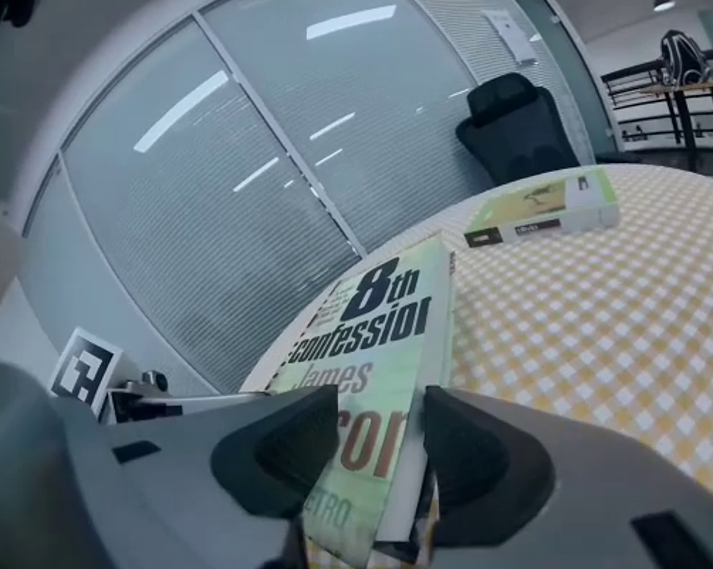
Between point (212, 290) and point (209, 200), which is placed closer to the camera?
point (209, 200)

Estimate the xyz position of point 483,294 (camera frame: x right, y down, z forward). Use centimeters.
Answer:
(15.8, 1.3, 24.0)

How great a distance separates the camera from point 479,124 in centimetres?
74.8

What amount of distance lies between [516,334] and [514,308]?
0.116ft

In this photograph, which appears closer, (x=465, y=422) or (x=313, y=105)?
(x=465, y=422)

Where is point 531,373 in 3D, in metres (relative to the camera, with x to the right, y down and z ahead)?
(0.136, 0.072, 0.130)

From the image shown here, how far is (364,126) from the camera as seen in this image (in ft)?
2.734

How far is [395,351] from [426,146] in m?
1.091

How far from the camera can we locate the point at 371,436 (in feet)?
0.299

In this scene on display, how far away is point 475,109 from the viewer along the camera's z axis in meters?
0.708

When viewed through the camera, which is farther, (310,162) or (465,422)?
(310,162)

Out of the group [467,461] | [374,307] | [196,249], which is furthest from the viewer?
[196,249]

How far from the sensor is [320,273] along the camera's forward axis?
3.199 feet

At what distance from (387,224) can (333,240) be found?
0.258 metres

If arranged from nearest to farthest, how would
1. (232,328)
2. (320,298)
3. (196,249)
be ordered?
(320,298) → (196,249) → (232,328)

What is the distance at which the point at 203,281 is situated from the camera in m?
0.894

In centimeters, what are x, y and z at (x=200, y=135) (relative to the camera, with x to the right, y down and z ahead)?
(-69.6, -64.2, 73.0)

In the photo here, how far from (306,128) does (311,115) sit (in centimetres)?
6.5

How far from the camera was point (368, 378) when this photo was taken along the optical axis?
0.373ft

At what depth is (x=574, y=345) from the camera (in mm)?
118

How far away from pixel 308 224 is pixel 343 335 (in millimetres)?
841

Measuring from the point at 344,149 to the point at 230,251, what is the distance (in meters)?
0.666

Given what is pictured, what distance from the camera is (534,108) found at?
60.1 centimetres
